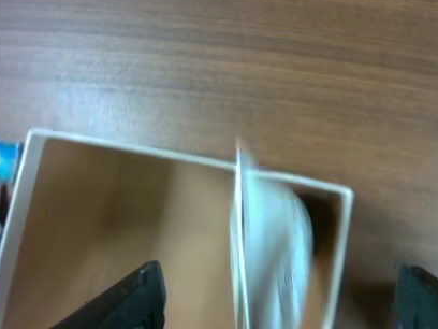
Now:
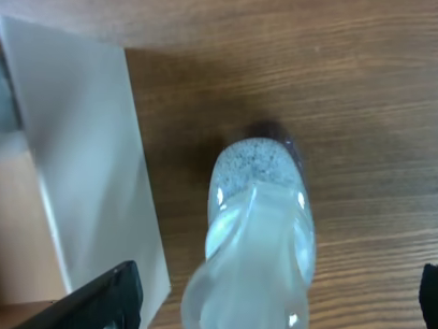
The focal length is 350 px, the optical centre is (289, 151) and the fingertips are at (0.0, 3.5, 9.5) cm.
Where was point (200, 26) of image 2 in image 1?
[399, 190]
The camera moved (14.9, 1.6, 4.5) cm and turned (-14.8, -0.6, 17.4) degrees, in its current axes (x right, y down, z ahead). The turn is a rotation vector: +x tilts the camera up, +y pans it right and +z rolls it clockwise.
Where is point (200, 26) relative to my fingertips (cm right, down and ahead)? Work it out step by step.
Same point in image 1: (399, 190)
Lens distortion: small
With the camera's turn undone = (399, 190) rotated by (14.8, 0.6, -17.4) degrees = (398, 64)
Disparity in x = 398 - 200 = 198 px
Pixels from centre = 398 - 289 = 109 px
Depth = (focal length · move right - pixels from centre · move ahead) / disparity = (350 · 14.9 - 109 · 4.5) / 198 = (5215 - 490.5) / 198 = 4724.5 / 198 = 23.9 cm
Right of the camera = (x - centre x) · depth / focal length = (200 - 289) · 23.9 / 350 = -6.1 cm
Down from the camera = (y - centre y) · depth / focal length = (26 - 151) · 23.9 / 350 = -8.5 cm
From the fingertips = (right, down, depth) - fingertips = (-6.1, -8.5, 23.9) - (0.0, 3.5, 9.5) = (-6.1, -12.0, 14.4) cm
Would the fingertips close on that exact spot? no
